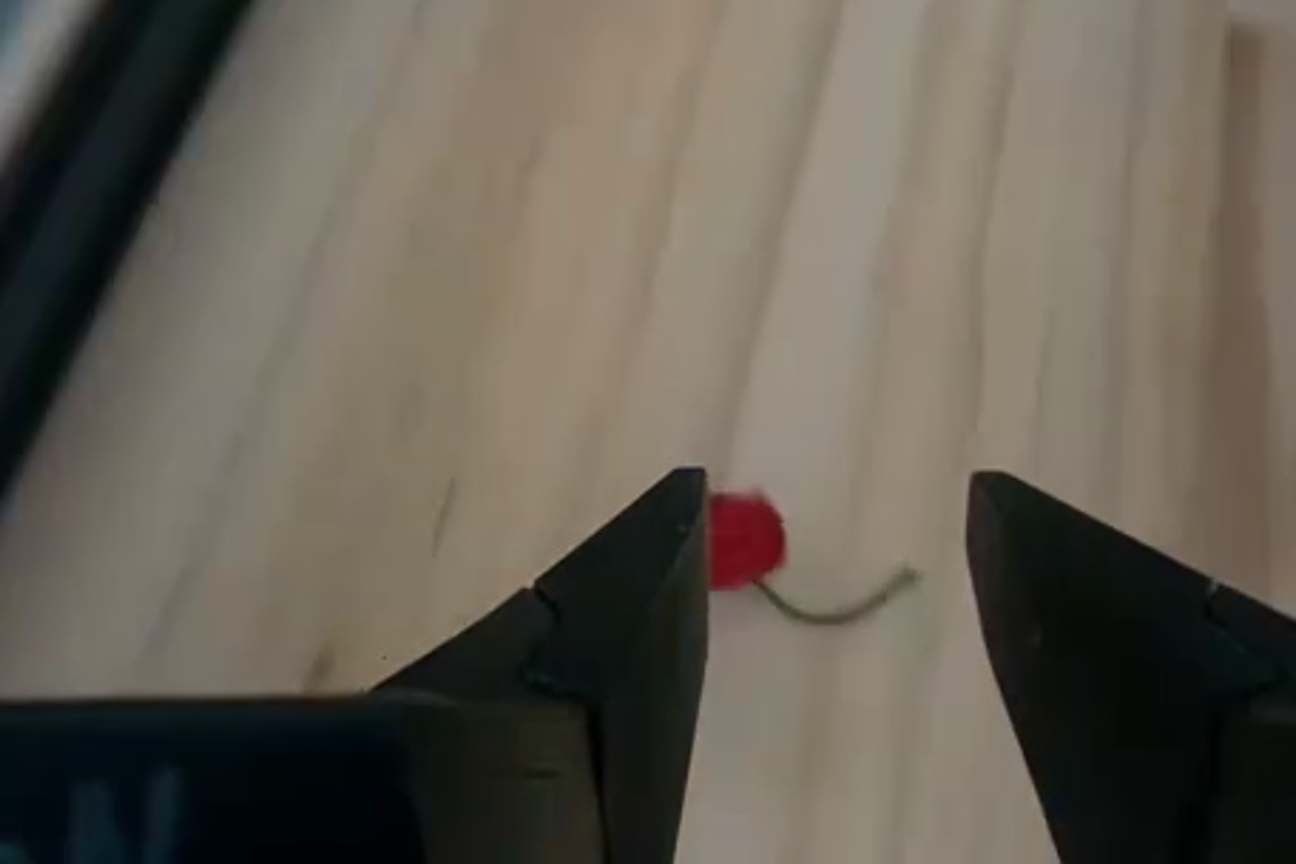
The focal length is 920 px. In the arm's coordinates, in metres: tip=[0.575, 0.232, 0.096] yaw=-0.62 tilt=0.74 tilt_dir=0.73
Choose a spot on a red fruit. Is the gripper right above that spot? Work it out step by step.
Red fruit: at (746, 521)
Spot straight below the gripper: (719, 605)
Gap right in the image ≈ 0.002 m
Gap up in the image ≈ 0.014 m
Image right, in the arm's axes = (cos(yaw), sin(yaw)) = (cos(-0.62), sin(-0.62)) = (0.814, -0.581)
Image up, in the arm's axes = (-sin(yaw), cos(yaw)) = (0.581, 0.814)
Move = gap right × image right + gap up × image up = 0.002 × (0.814, -0.581) + 0.014 × (0.581, 0.814) = (0.010, 0.010) m
New position = tip + move = (0.575, 0.232) + (0.010, 0.010) = (0.585, 0.242) m
Length of the move = √(0.010² + 0.010²) = 0.014 m
Lined up (within 0.02 m)? 0.014 < 0.02, so yes
